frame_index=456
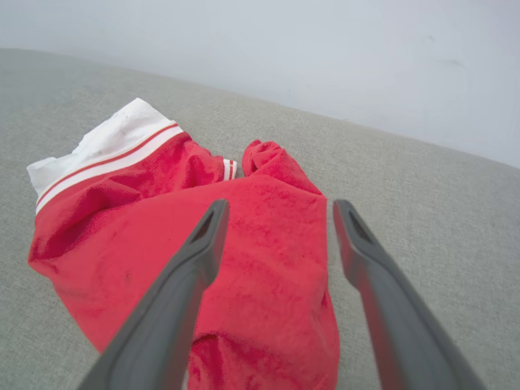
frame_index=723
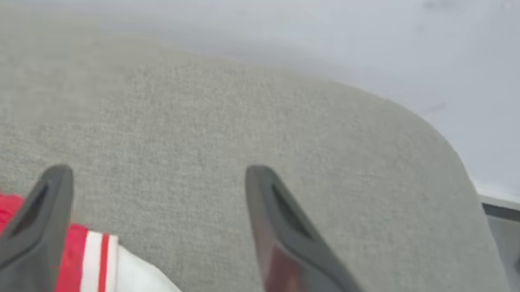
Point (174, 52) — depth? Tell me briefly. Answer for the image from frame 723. It's roughly 34.0 centimeters from the lens.
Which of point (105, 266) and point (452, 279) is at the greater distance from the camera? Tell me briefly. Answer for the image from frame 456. The more distant is point (452, 279).
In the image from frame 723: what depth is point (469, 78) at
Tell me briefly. Roughly 60.7 centimeters from the viewpoint.
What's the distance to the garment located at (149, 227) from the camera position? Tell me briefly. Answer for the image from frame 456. About 19.1 centimeters from the camera.
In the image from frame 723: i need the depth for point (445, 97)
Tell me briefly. Somewhere near 63.1 centimeters.
